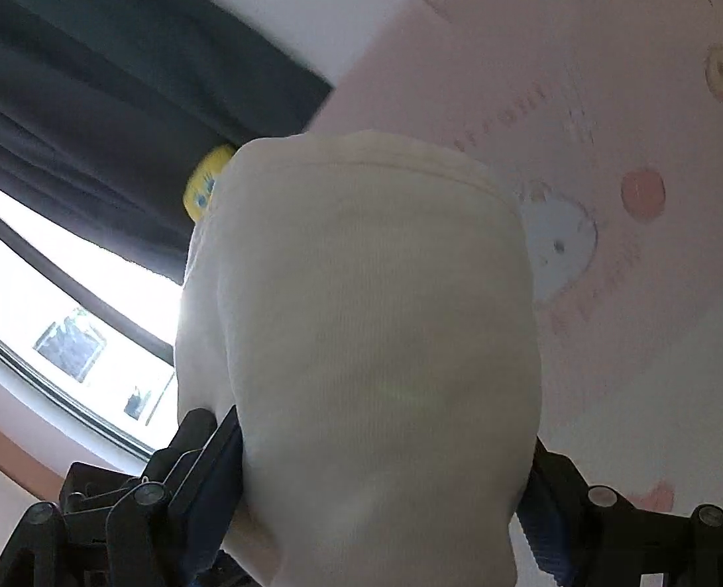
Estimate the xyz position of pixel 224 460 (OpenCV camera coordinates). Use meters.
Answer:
(-0.033, 0.040, 0.088)

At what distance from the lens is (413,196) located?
104 mm

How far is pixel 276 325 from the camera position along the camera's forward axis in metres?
0.096

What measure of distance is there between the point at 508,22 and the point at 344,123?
0.980ft

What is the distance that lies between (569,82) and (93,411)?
235.9cm

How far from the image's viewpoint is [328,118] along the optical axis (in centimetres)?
60.4

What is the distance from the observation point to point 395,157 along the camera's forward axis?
0.109 meters

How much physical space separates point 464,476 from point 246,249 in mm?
79

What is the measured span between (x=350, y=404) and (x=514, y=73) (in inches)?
22.23

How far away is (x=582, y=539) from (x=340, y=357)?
6.8cm

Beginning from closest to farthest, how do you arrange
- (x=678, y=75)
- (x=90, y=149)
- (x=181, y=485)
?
1. (x=181, y=485)
2. (x=678, y=75)
3. (x=90, y=149)

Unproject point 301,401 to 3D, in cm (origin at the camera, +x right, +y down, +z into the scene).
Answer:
(-1.4, 2.4, 8.8)

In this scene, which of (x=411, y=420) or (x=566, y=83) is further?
(x=566, y=83)

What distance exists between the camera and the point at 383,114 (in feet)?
1.903

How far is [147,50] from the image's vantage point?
551 millimetres

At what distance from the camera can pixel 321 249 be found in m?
0.099

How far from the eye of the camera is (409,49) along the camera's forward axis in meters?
0.528

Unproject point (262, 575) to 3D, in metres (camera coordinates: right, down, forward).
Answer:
(-0.028, 0.078, 0.091)

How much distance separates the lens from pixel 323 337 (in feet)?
0.302

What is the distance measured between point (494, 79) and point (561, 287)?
30.8cm

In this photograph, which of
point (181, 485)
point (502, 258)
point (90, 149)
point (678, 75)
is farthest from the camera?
point (90, 149)

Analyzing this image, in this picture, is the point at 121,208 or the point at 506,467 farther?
the point at 121,208

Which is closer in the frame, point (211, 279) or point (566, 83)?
point (211, 279)
